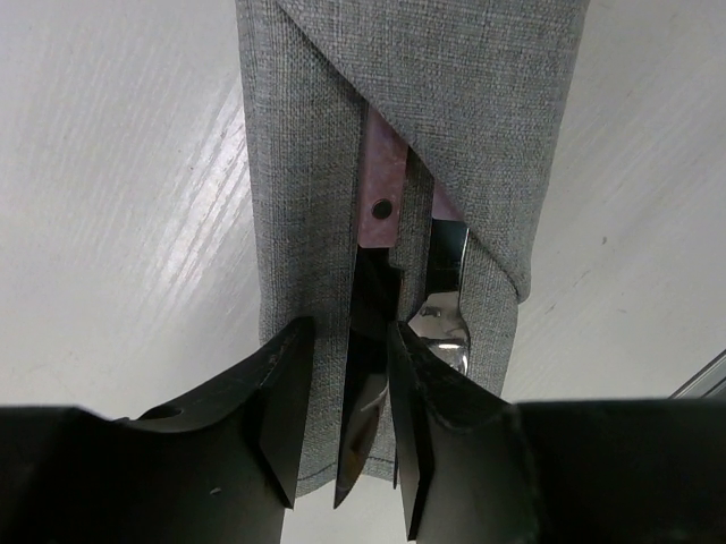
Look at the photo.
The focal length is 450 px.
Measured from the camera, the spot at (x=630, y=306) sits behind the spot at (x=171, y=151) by 3.2 cm.
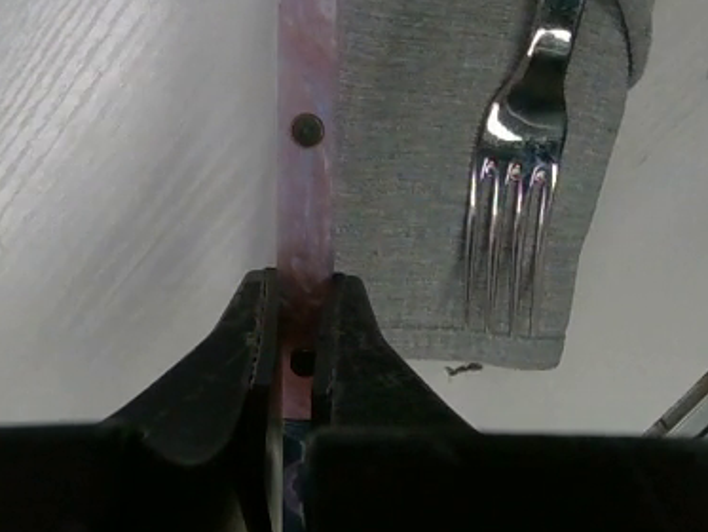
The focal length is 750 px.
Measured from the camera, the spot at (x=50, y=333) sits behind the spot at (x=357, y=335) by 11.4 cm.
